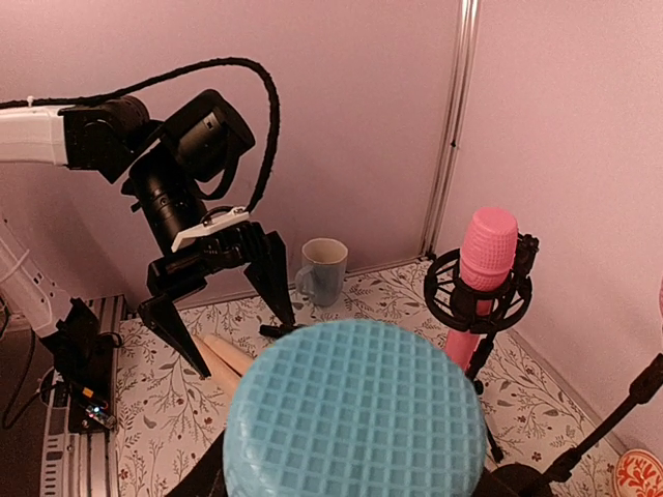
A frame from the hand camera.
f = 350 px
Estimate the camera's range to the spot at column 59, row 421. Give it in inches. 15.1
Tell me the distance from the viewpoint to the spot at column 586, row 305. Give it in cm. 49.0
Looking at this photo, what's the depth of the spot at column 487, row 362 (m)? 0.564
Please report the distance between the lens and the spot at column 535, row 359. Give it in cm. 56.6
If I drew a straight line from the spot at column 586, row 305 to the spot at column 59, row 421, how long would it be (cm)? 87.6
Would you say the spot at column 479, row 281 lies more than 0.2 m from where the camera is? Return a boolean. true
